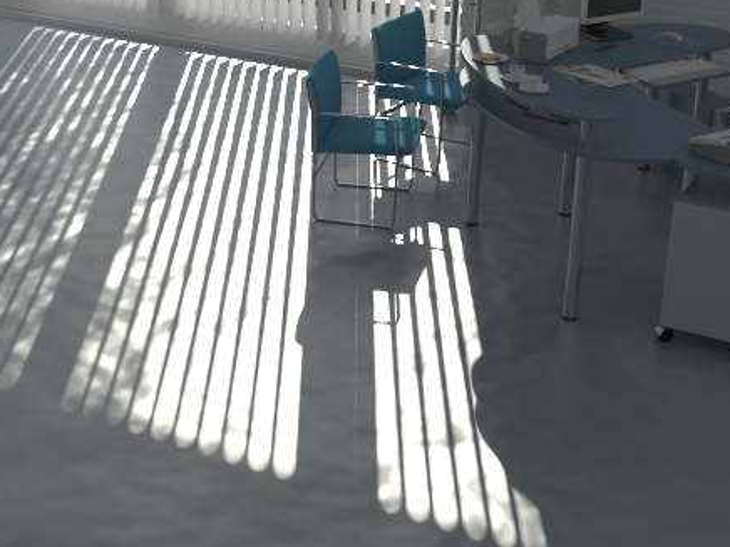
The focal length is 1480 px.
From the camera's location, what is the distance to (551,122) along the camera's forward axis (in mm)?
6164

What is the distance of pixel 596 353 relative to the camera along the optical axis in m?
5.95

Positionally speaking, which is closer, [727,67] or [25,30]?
[727,67]

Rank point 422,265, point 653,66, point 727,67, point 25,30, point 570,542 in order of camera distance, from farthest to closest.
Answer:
1. point 25,30
2. point 727,67
3. point 653,66
4. point 422,265
5. point 570,542

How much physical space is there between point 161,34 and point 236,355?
479 centimetres

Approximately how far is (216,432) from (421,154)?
310 cm

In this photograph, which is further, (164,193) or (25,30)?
(25,30)

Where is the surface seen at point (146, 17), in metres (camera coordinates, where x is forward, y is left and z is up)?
(10.15, 1.51, 1.77)

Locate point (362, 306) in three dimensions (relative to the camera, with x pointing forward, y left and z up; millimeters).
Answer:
(6260, 13, -140)

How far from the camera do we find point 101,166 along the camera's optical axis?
7.70m

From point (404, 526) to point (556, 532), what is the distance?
48 centimetres

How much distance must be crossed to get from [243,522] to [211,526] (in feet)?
0.34

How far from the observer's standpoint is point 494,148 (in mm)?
8144

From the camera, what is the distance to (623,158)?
19.1 ft

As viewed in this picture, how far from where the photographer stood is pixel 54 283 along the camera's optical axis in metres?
6.36

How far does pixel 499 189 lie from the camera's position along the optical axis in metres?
7.56

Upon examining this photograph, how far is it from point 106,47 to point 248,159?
2.37m

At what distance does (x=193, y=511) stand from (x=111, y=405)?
76cm

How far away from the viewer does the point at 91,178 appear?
7.54 m

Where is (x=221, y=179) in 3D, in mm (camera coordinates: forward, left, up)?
(7574, 735, 481)

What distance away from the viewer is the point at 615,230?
7.13m

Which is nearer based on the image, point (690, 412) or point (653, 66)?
point (690, 412)

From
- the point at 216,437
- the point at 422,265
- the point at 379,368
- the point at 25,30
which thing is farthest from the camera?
the point at 25,30
